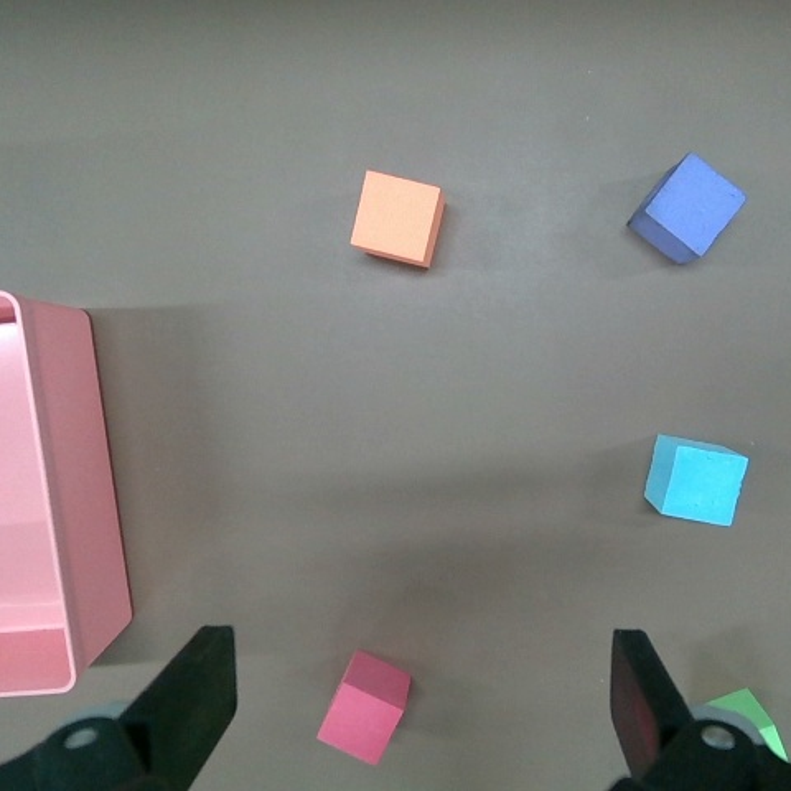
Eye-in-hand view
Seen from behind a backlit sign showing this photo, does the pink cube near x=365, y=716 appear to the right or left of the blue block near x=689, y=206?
Right.

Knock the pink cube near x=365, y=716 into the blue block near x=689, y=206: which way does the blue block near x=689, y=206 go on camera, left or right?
Right.

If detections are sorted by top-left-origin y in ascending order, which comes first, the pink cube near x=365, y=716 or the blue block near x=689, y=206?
The blue block.

